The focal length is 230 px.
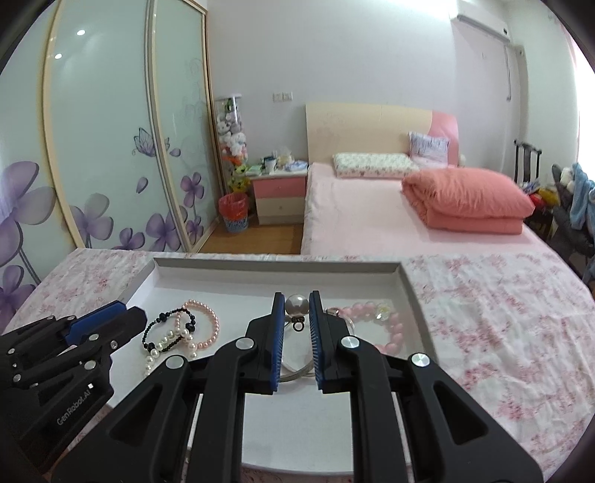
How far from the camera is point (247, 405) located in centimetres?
14.6

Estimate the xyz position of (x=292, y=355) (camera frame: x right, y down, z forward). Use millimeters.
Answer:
(-4, 102, 187)

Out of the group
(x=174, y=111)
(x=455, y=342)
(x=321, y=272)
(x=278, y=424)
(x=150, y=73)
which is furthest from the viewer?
(x=174, y=111)

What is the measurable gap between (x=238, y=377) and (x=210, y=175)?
2.116 meters

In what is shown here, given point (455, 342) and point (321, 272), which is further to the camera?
point (321, 272)

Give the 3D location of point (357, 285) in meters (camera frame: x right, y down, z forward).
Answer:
(0.068, 0.050, 0.249)

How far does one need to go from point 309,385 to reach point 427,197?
42.20 inches

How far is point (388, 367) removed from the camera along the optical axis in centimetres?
6.4

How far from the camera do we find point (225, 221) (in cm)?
191.6

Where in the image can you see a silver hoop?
[297,371]

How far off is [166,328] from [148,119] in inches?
56.07

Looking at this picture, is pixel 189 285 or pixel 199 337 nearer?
pixel 199 337

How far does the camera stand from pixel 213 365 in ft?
0.195

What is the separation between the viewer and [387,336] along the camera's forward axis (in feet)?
0.624

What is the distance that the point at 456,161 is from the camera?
5.608 feet

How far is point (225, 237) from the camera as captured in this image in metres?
1.875

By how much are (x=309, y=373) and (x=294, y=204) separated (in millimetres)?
1766

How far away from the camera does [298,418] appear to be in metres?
0.136
